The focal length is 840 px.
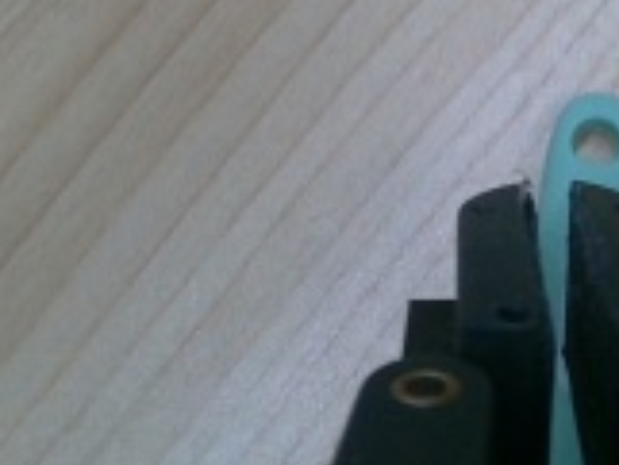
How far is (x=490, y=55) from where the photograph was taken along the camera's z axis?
137 mm

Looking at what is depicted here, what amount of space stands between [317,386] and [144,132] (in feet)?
0.174

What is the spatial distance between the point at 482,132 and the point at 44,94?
0.077 meters

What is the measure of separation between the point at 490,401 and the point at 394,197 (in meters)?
0.071

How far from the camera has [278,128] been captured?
14.4 cm

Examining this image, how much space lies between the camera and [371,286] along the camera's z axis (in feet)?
0.442

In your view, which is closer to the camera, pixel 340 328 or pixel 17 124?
pixel 340 328

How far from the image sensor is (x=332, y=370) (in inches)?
5.27

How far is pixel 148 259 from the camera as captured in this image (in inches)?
5.71

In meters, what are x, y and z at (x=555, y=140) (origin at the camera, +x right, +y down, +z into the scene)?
(0.040, -0.015, 0.130)

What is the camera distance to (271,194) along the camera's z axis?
5.58 inches

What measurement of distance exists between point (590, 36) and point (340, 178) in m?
0.048

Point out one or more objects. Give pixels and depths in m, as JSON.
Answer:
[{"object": "teal utensil handle", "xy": [597, 140], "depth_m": 0.130}]

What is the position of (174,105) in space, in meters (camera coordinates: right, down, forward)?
(-0.022, -0.022, 0.149)

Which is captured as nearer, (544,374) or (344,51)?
(544,374)

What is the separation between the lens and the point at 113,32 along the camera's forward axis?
0.155m

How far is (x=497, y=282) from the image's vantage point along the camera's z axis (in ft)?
0.268

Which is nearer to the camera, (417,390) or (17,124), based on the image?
(417,390)
